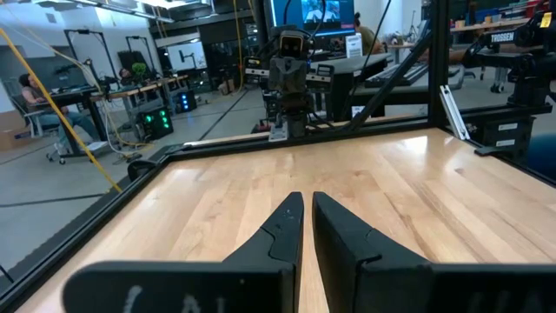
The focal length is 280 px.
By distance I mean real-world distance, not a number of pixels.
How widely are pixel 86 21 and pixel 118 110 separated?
174.2cm

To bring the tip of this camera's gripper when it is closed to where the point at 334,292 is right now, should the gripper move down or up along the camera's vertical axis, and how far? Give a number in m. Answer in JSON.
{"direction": "down", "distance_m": 0.018}

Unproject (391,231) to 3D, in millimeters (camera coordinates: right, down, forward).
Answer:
(146, 95, 369)

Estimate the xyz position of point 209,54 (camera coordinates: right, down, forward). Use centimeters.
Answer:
(-139.4, -208.2, 556.7)

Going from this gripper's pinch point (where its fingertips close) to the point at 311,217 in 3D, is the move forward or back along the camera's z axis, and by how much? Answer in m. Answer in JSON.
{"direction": "forward", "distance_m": 0.320}

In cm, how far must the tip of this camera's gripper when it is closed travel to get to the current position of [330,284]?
3.4

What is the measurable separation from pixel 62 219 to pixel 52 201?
63.5 cm

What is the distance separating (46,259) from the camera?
0.40 m

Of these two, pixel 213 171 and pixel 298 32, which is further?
pixel 213 171

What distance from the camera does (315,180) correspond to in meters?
0.55

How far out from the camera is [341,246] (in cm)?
6.9

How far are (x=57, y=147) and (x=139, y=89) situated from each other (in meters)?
1.48

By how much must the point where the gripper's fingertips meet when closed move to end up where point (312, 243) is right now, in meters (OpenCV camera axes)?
(0.032, 0.092, 0.261)

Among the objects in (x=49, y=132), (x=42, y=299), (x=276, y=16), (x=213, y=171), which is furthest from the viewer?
(x=49, y=132)

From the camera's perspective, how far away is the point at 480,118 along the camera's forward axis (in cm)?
71.1

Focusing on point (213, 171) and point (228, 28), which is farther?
point (228, 28)

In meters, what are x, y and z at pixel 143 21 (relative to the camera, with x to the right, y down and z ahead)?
(-2.593, -2.625, 5.309)

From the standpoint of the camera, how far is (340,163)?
1.970 ft

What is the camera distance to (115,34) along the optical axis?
198.16 inches

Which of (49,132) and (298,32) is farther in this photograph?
(49,132)

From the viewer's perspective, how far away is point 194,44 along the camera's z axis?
5.42 meters

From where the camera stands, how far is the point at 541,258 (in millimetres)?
291

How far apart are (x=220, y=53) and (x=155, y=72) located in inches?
50.09

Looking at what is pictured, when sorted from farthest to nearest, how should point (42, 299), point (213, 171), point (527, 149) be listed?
point (527, 149), point (213, 171), point (42, 299)

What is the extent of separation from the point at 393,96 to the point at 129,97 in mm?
4694

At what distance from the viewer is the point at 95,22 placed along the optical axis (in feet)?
16.09

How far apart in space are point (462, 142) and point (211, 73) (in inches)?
222.02
